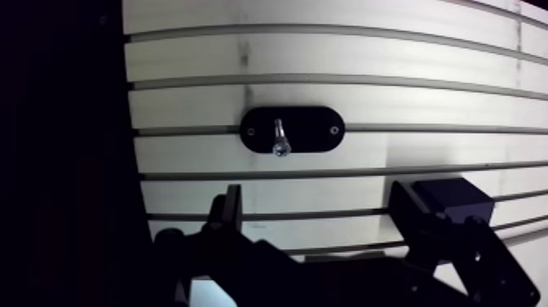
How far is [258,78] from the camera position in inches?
11.93

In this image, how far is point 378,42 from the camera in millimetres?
286

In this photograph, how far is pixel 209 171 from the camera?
0.327 m

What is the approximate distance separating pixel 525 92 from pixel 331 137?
29.4 cm

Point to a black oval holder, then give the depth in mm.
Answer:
(314, 131), 304 mm

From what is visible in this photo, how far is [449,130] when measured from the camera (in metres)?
0.320

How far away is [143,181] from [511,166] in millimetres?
483

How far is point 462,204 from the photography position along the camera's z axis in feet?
0.889

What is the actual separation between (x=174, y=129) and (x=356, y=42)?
0.205 metres

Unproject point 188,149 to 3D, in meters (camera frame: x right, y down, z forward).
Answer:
(-0.076, -0.007, 0.318)

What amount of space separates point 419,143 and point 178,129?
10.36 inches

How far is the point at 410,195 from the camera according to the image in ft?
0.479

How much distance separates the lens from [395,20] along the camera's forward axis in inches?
10.93

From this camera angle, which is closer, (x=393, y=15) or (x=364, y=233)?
(x=393, y=15)

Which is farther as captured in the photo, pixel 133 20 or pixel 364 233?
pixel 364 233

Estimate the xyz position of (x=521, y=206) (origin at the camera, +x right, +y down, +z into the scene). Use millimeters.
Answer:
(397, 77, 353)

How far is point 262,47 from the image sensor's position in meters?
0.288
